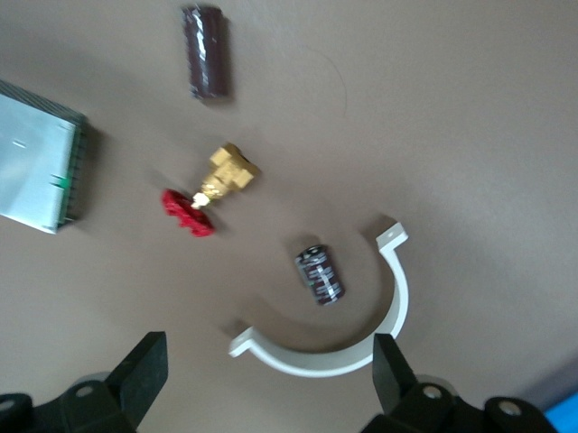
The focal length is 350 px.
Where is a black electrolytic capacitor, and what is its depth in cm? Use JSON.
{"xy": [320, 274], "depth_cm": 29.9}
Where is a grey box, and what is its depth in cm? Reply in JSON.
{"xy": [36, 171], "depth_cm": 27.4}
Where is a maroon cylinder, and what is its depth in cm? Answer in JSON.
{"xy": [205, 50], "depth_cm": 25.2}
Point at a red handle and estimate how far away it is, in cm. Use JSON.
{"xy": [187, 213], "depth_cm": 27.2}
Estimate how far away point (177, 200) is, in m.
0.28
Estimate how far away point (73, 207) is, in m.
0.31
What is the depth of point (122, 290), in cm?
34.6
